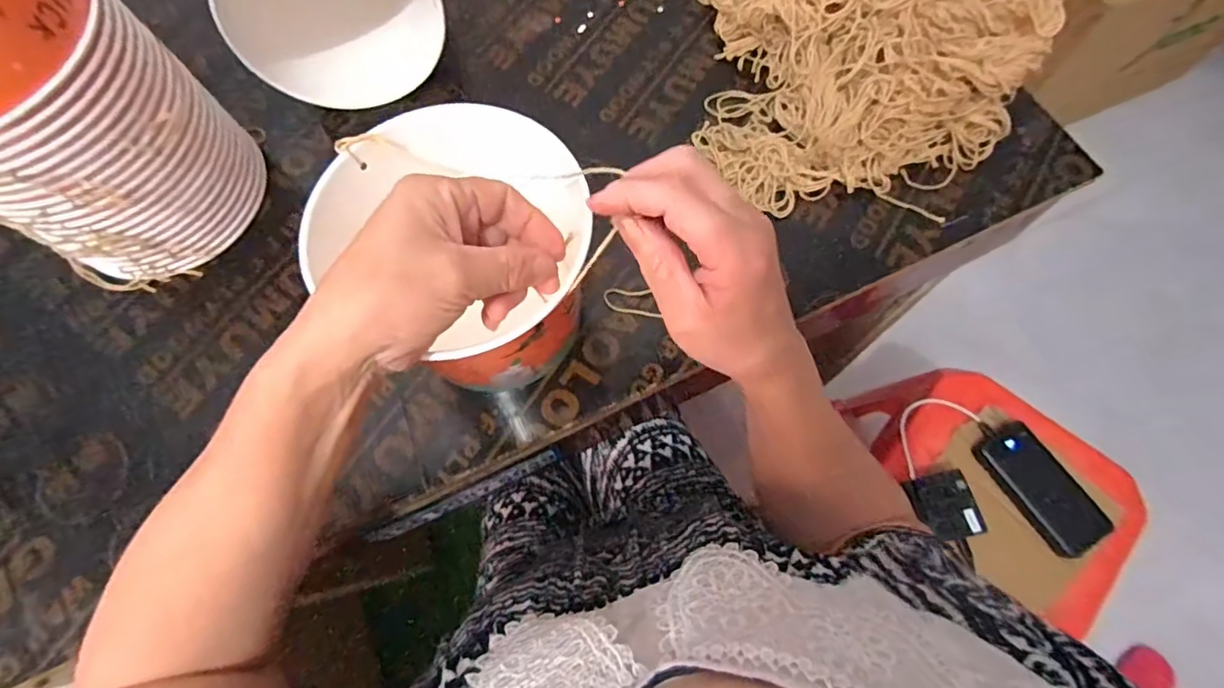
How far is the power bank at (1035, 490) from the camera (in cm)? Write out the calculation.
Edge pixels: (981, 424), (1089, 550)
Real size ≈ 20.5 cm
Size in the image = √((1089 − 981)² + (550 − 424)²) = 166 px
Focal length ≈ 550 px
Distance = focal length × real size ÷ size in the image = 550 × 20.5 ÷ 166 = 67.9 cm
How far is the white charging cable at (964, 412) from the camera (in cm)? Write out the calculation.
Edge pixels: (908, 477), (983, 420)
Real size ≈ 12.3 cm
Size in the image = √((983 − 908)² + (477 − 420)²) = 94 px
Distance = focal length × real size ÷ size in the image = 550 × 12.3 ÷ 94 = 72.0 cm
